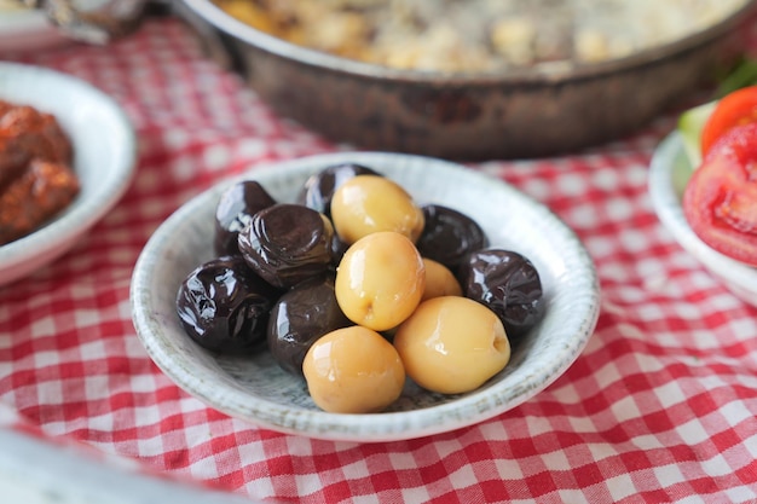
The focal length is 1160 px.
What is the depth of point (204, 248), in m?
0.289
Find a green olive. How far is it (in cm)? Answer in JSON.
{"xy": [452, 345], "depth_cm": 24.6}
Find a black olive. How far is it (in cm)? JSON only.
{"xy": [225, 306], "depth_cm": 25.7}
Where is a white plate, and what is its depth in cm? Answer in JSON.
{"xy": [414, 406], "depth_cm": 25.5}
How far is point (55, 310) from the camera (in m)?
0.298
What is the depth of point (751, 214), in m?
0.275
